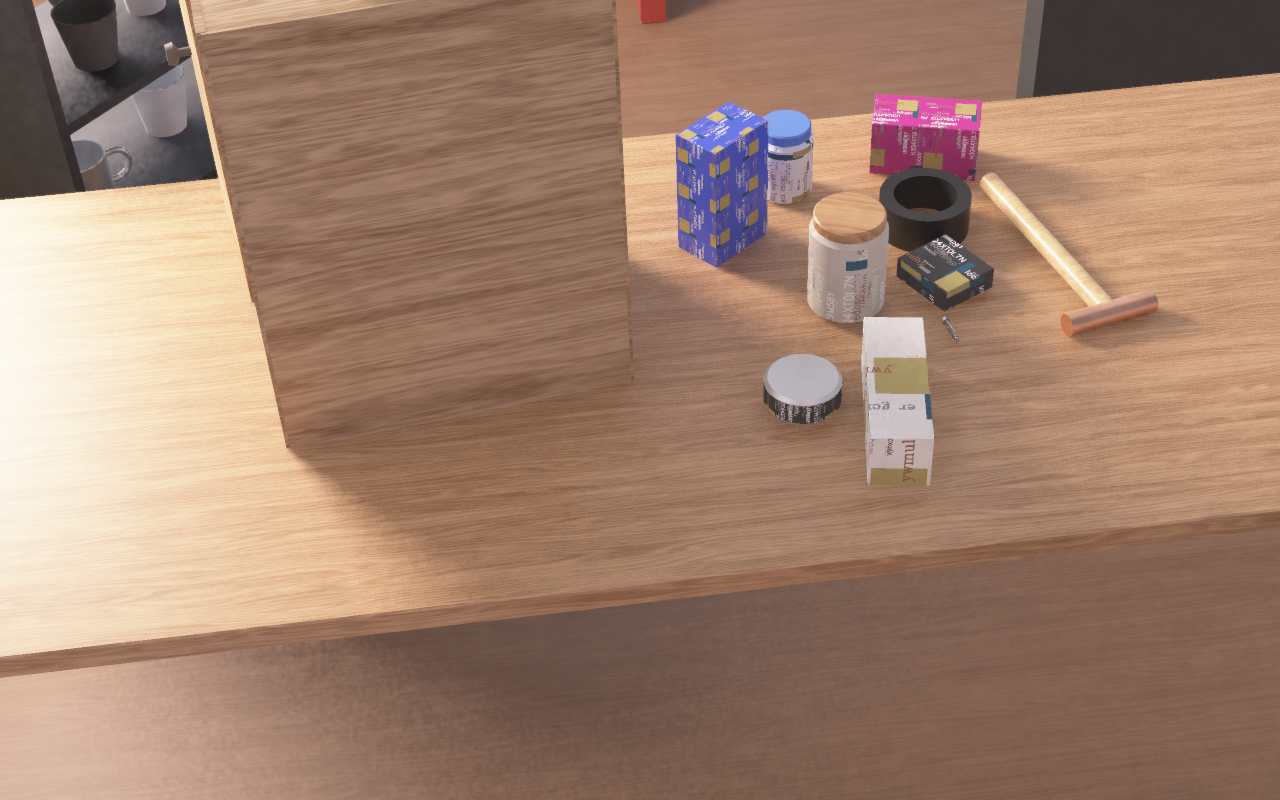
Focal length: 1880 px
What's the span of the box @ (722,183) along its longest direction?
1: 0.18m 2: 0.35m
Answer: 1
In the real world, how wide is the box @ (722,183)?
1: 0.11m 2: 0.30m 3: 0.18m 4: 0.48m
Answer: 1
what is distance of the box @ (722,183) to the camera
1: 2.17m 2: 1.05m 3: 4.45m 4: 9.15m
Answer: 1
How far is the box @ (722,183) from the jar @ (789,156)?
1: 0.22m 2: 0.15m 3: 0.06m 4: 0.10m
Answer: 2
